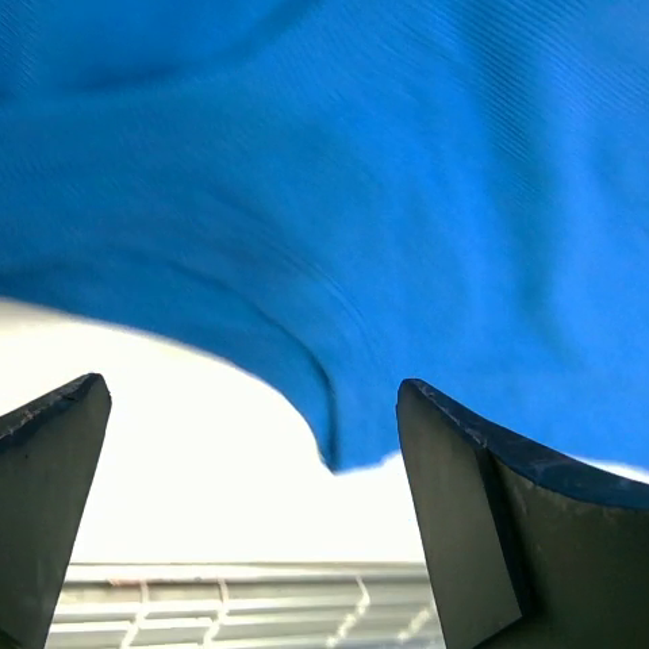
> Which way should I jog the tool to line it up with the cloth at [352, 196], left or right? Tell me briefly.
Right, I think.
> How far does the arm still need to advance before the fingertips are even with the cloth? A rough figure will do. Answer in a sentence.
The cloth is 2 inches ahead.
